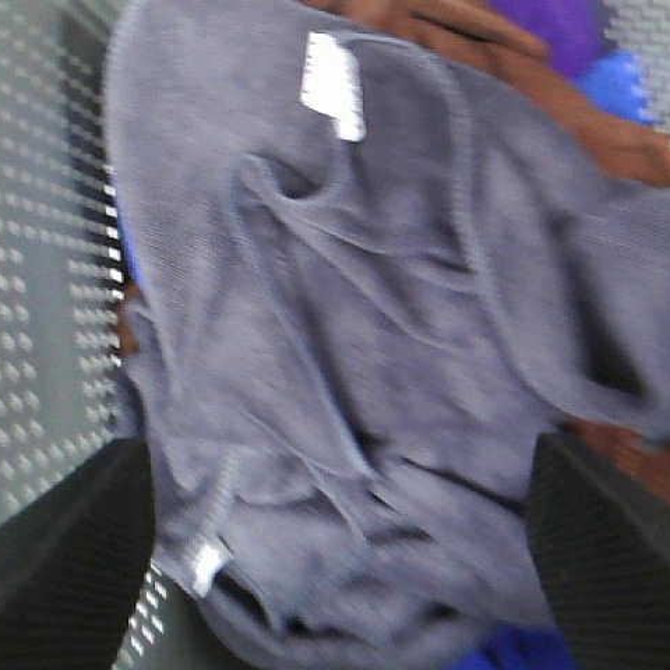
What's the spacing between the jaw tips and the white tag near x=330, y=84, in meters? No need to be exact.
The separation between the fingertips and the white tag near x=330, y=84 measures 0.16 m.
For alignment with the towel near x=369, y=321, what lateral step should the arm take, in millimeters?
Centering the tool tip on the towel near x=369, y=321 calls for a sideways translation of 15 mm to the right.
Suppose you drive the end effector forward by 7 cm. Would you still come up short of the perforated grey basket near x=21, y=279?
yes
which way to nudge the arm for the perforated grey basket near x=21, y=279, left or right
Relative to the gripper, the perforated grey basket near x=21, y=279 is on the left.
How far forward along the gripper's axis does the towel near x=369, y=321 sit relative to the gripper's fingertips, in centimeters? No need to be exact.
Along the tool axis, the towel near x=369, y=321 sits beyond the tool tip by 16 cm.
